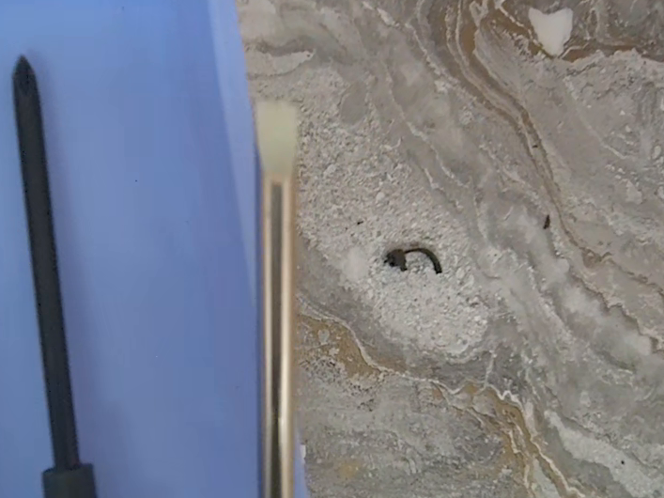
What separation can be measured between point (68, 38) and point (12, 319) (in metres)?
0.05

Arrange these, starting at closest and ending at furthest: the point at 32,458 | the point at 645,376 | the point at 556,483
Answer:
the point at 32,458
the point at 556,483
the point at 645,376

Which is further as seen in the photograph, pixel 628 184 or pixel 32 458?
pixel 628 184

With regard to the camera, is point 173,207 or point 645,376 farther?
point 645,376

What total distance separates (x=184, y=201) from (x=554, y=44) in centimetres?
21.9

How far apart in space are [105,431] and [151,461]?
10mm

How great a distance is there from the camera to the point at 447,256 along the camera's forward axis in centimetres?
26.4

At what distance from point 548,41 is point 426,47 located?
56mm

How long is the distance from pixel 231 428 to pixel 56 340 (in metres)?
0.04

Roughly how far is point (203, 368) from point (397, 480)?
0.16 meters

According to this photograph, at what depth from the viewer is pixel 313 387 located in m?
0.24

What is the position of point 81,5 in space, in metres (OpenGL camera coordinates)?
(-0.044, 0.039, -0.112)

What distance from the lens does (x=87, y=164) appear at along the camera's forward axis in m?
0.11

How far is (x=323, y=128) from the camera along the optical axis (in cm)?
24.8

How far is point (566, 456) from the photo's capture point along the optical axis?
0.917 feet

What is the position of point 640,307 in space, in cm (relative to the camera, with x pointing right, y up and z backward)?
(13.6, -2.7, -29.9)

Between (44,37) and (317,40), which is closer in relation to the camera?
(44,37)

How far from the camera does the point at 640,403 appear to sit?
296 millimetres

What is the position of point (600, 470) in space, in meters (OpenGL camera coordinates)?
(0.118, -0.094, -0.286)

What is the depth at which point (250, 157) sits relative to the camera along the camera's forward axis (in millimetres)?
102

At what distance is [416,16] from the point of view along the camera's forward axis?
0.27 metres

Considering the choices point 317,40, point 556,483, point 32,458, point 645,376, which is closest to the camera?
point 32,458

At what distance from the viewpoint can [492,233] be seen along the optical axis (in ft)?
0.89
